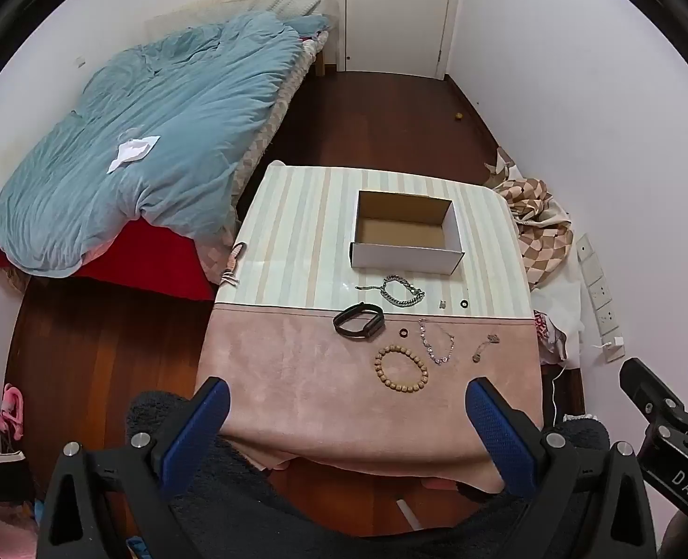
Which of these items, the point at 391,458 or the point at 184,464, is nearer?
the point at 184,464

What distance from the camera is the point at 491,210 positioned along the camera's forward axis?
574 mm

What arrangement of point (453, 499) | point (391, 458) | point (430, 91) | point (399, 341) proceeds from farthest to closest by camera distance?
point (430, 91)
point (453, 499)
point (399, 341)
point (391, 458)

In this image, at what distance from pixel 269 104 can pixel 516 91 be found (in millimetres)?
1228

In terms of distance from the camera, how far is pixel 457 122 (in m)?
1.60

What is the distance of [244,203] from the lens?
0.75 metres

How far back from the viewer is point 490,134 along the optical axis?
4.674 ft

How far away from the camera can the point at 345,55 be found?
1895mm

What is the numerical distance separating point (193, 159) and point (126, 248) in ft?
1.08

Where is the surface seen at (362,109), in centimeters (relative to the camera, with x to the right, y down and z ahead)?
(11.6, -110.9, 163.3)

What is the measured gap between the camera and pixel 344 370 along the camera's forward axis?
0.41 meters

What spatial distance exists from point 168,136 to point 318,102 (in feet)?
5.02

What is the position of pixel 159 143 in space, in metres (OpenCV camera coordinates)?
(-0.378, -0.285, 0.456)

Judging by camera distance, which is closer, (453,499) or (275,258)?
(275,258)

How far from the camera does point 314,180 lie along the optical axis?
60.7 cm

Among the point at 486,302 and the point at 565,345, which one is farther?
the point at 565,345

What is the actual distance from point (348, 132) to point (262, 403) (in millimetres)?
1510

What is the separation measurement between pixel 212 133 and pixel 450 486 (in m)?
1.06

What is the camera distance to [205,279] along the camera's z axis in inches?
26.42

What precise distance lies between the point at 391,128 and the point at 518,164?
748 mm

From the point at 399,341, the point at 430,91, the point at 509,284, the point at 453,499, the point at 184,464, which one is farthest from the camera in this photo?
the point at 430,91

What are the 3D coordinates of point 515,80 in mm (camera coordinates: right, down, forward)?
(875, -1047, 1018)

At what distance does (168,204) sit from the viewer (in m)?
0.46
